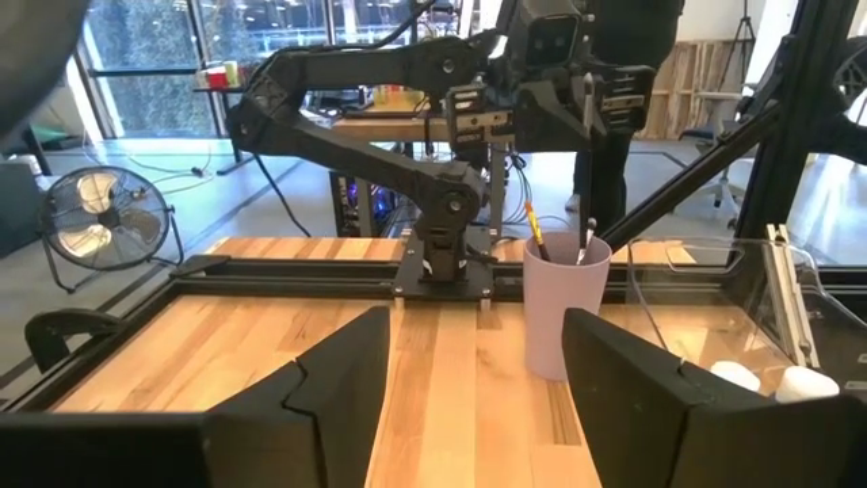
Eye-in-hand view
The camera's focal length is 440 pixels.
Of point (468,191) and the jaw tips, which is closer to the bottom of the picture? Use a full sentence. The jaw tips are nearer the bottom of the picture than point (468,191).
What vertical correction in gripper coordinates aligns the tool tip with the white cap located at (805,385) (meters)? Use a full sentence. The TCP, moving up or down in the end effector's frame to center on the white cap located at (805,385), needs to go 0.116m down.
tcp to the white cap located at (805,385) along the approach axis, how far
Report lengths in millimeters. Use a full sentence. Projected onto the approach axis, the distance from the fingertips to the white cap located at (805,385) comes to 127mm.
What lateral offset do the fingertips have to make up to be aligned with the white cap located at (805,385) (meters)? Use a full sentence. The lateral offset of the white cap located at (805,385) from the gripper fingertips is 0.217m to the right.
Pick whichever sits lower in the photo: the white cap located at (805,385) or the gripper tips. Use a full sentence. The white cap located at (805,385) is lower in the photo.
